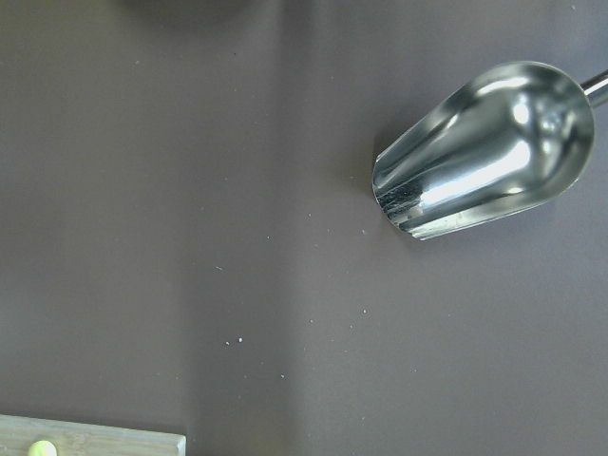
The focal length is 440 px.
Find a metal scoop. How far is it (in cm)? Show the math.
Position in the image: (485, 152)
Endpoints: (462, 86), (534, 207)
Apparent size = sqrt((534 - 462)^2 + (207 - 86)^2) = 141 px
Physical size: about 9.9 cm
Distance from the camera = focal length * physical size / apparent size = 440 * 9.9 / 141 = 30.9 cm
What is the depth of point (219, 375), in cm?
35.8
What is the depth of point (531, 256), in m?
0.34
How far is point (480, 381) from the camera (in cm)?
34.4
